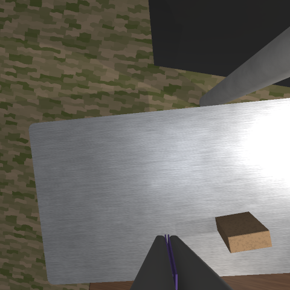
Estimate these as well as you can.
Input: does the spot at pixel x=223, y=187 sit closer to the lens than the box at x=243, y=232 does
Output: no
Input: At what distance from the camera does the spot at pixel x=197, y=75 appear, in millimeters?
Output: The spot at pixel x=197, y=75 sits about 1253 mm away.
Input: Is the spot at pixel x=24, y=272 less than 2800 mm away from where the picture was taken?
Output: yes
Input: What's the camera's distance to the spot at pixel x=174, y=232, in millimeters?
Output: Approximately 434 mm.
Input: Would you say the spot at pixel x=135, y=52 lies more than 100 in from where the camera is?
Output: no
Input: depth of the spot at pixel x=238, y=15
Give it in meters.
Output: The camera is 0.624 m from the spot at pixel x=238, y=15.
